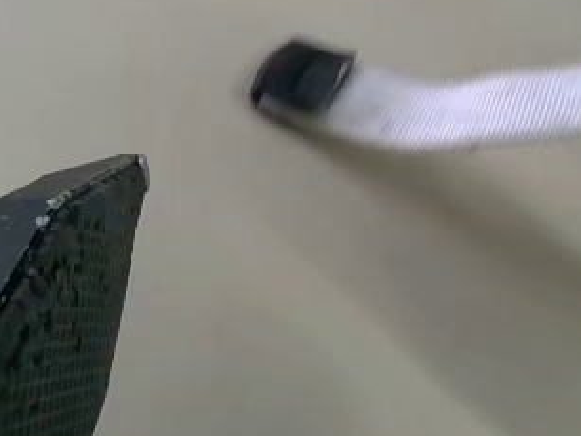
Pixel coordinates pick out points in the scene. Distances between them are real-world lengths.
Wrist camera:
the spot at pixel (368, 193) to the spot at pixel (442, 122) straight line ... 23 millimetres
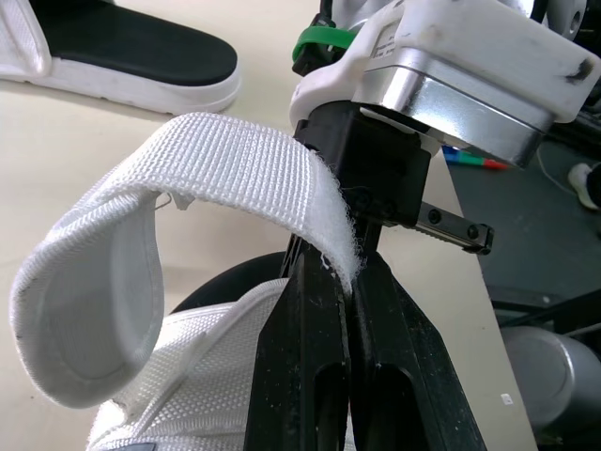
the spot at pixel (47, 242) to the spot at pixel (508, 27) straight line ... 96 millimetres
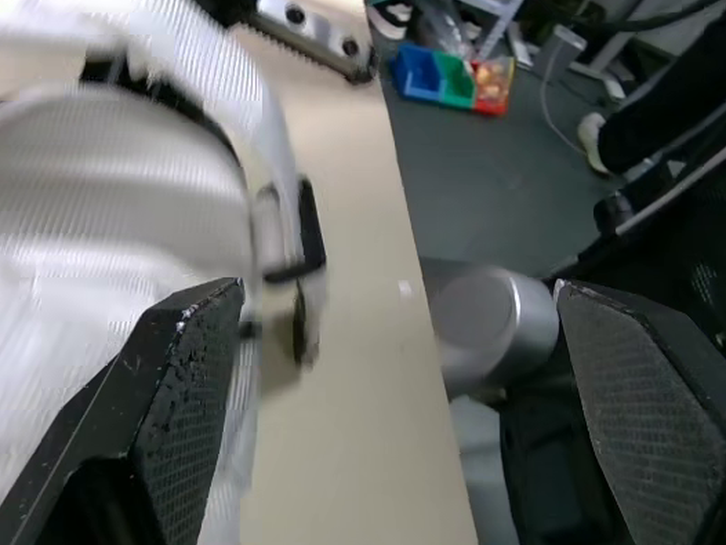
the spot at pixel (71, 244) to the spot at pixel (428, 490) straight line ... 132 millimetres
